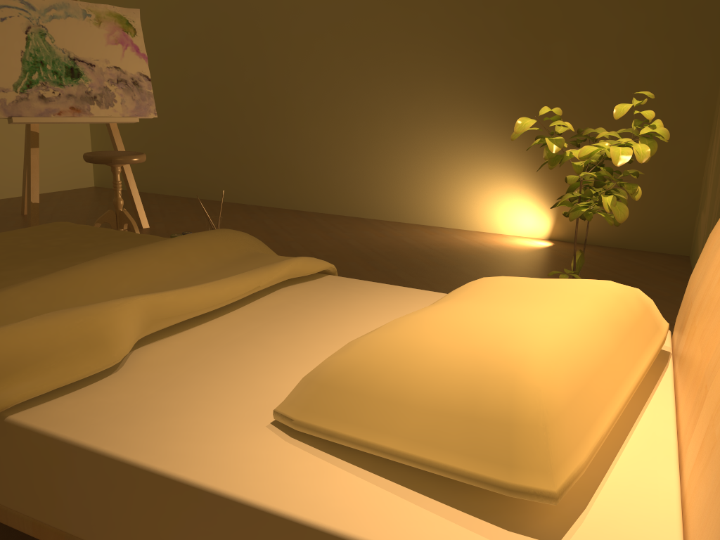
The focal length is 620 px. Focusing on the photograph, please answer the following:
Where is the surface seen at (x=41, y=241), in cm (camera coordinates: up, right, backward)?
(9, -103, -202)

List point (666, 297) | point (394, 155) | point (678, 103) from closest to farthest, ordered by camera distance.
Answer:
point (666, 297) → point (678, 103) → point (394, 155)

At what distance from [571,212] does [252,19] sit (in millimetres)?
4084

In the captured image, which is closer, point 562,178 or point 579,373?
point 579,373

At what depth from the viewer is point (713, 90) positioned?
12.4ft

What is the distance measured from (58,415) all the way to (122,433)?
5.3 inches

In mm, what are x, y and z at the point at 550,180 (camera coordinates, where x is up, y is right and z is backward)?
(615, 1305, -4279)

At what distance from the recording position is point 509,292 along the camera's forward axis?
121cm

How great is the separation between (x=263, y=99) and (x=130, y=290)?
3826 millimetres

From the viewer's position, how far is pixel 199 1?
512cm

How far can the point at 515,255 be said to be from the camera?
3878 mm

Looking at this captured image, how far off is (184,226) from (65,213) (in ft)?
3.45

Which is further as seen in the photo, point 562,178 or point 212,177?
point 212,177

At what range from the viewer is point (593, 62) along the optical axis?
4003 mm

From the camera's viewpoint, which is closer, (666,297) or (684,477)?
(684,477)

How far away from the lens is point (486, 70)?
14.1ft

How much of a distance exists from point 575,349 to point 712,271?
474 millimetres

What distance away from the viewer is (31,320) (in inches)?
42.1

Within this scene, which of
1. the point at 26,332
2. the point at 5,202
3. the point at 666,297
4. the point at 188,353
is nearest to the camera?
the point at 26,332

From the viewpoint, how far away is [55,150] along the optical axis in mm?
5631

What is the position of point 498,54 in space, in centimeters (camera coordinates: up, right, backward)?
(146, 94, -423)

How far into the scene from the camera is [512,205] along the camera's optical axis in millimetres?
4425

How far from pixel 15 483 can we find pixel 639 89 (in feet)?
13.1
